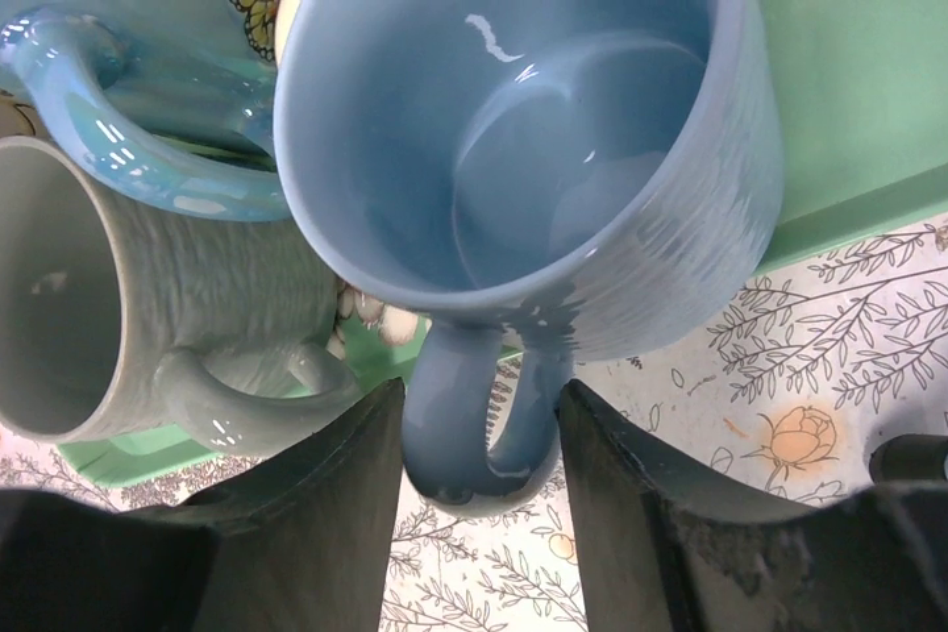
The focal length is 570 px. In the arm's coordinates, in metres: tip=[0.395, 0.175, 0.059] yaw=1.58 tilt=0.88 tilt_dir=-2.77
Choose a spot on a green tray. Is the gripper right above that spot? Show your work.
Green tray: pixel (895, 119)
Where the gripper would land: (544, 365)
Error right in the picture ≈ 0.100 m
Error up in the picture ≈ 0.072 m
Picture right, in the arm's axes = (cos(yaw), sin(yaw)) = (cos(1.58), sin(1.58)) = (-0.009, 1.000)
Picture up, in the arm's axes = (-sin(yaw), cos(yaw)) = (-1.000, -0.009)
Move = error right × picture right + error up × picture up = 0.100 × (-0.009, 1.000) + 0.072 × (-1.000, -0.009) = (-0.073, 0.099) m
Target = tip + move = (0.395, 0.175) + (-0.073, 0.099) = (0.322, 0.274) m
Distance to move = √((-0.073)² + 0.099²) = 0.123 m
Lined up (within 0.02 m)? 0.123 ≥ 0.02, so no
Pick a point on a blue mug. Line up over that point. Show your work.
Blue mug: pixel (527, 145)
Where the gripper would land: (544, 365)
Error right in the picture ≈ 0.005 m (measured parallel to the ground, though from here the point appears left of the landing spot)
Error up in the picture ≈ 0.069 m
Picture right, in the arm's axes = (cos(yaw), sin(yaw)) = (cos(1.58), sin(1.58)) = (-0.009, 1.000)
Picture up, in the arm's axes = (-sin(yaw), cos(yaw)) = (-1.000, -0.009)
Move = error right × picture right + error up × picture up = 0.005 × (-0.009, 1.000) + 0.069 × (-1.000, -0.009) = (-0.069, 0.004) m
Target = tip + move = (0.395, 0.175) + (-0.069, 0.004) = (0.326, 0.179) m
Distance to move = √((-0.069)² + 0.004²) = 0.069 m
Lined up to begin with (within 0.02 m)? 0.069 ≥ 0.02, so no
